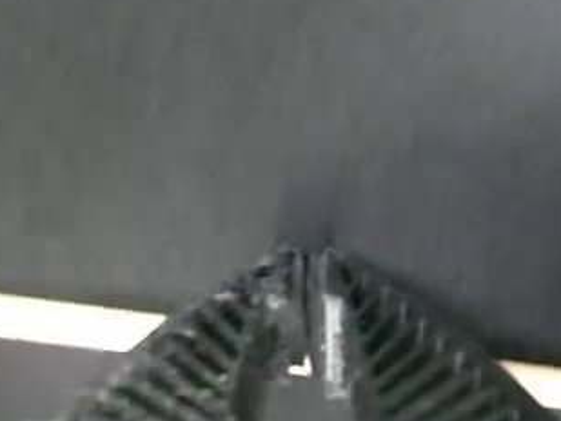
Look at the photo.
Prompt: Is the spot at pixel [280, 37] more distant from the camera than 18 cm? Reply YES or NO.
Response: NO.

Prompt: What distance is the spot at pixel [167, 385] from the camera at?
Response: About 10.5 cm.

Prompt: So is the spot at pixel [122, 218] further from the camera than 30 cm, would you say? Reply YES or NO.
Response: NO.

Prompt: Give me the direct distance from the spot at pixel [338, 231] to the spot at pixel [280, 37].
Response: About 3.4 cm.

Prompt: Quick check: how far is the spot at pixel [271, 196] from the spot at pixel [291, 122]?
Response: About 1.4 cm.

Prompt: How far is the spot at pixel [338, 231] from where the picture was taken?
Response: About 13.6 cm.

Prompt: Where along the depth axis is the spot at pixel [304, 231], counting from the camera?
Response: About 13.7 cm.

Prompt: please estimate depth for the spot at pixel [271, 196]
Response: About 13.5 cm.

